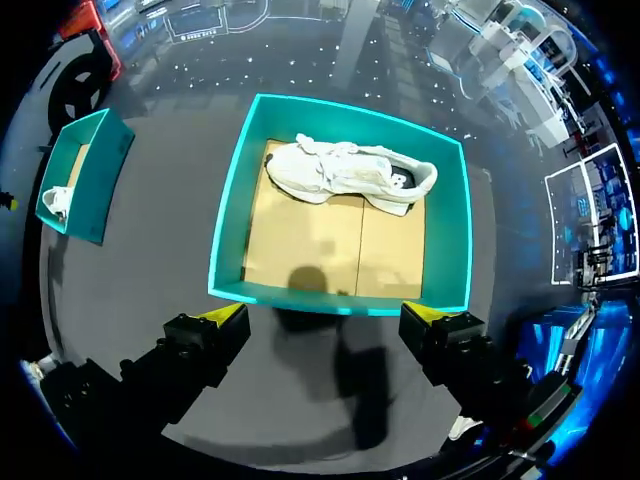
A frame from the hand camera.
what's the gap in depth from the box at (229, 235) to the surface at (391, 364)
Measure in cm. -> 10.1
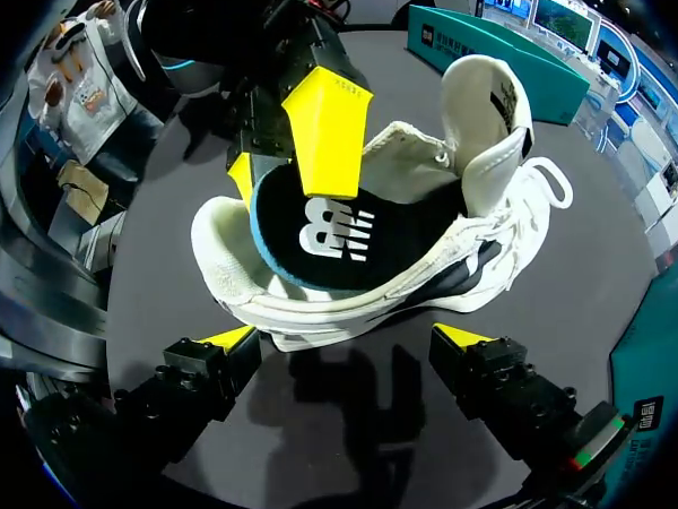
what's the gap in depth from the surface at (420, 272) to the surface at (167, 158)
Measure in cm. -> 21.2
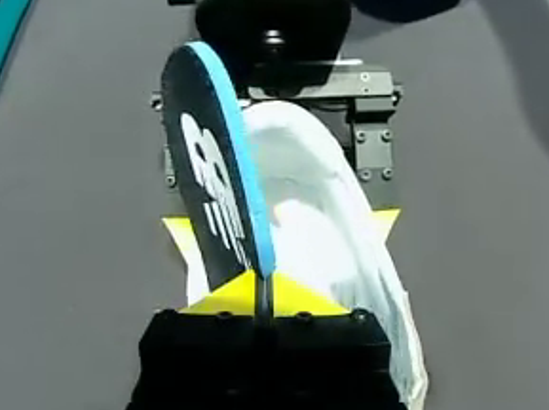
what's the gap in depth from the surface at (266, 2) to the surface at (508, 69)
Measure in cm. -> 15.8
